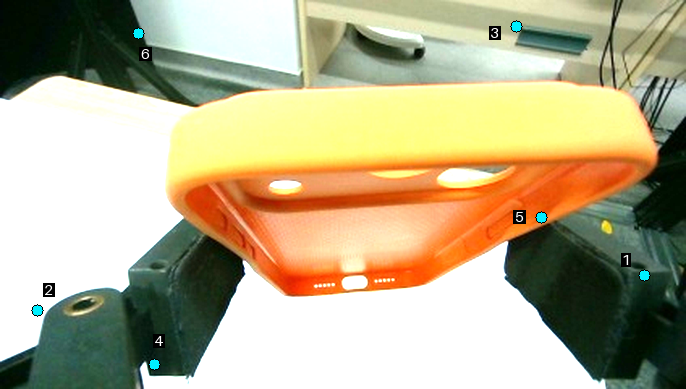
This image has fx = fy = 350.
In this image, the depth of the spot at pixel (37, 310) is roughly 30.7 centimetres.
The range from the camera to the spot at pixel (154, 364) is 7.0 centimetres.
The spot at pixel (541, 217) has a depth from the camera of 7.0 centimetres.
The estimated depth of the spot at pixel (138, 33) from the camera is 136.5 centimetres.
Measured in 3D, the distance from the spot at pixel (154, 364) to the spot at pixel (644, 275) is 9.4 centimetres.
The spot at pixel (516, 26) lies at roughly 115.1 centimetres from the camera.
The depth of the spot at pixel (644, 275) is 6.2 centimetres.
